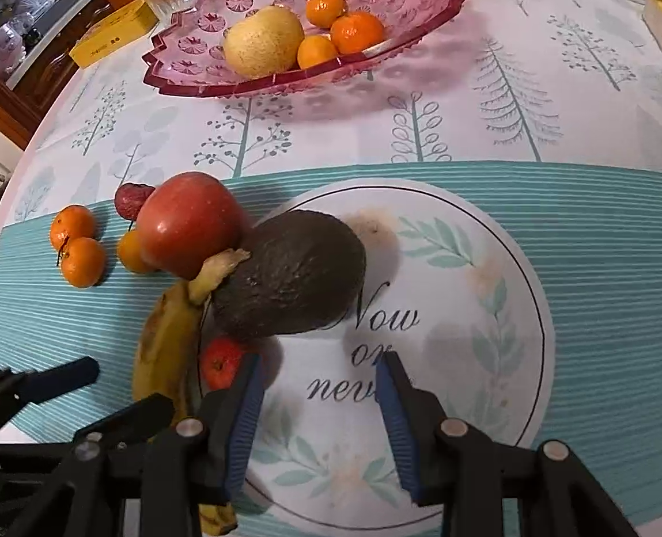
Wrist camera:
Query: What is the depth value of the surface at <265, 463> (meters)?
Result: 0.165 m
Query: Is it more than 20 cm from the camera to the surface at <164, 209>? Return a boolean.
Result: false
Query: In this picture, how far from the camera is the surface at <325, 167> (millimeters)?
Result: 226 mm
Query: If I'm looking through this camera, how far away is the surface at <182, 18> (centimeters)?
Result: 26.5 cm
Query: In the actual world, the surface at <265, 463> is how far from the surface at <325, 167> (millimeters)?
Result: 184 mm
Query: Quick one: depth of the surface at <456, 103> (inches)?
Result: 8.8 in
